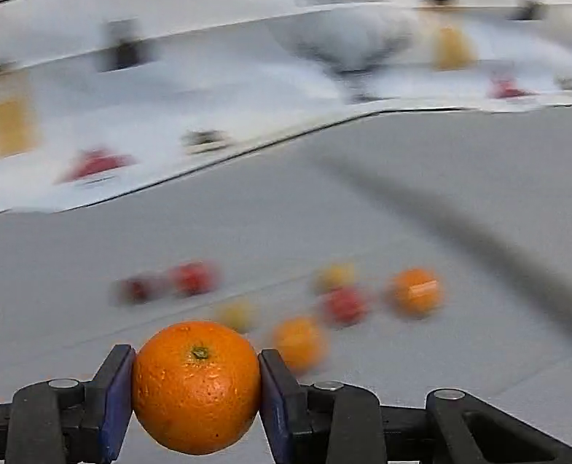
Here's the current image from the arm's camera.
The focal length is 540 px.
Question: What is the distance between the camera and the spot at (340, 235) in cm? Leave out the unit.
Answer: 51.0

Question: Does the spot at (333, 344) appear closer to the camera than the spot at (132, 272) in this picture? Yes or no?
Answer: yes

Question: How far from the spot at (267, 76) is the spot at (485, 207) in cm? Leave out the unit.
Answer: 32.9

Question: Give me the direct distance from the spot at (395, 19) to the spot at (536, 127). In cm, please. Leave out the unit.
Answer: 23.9

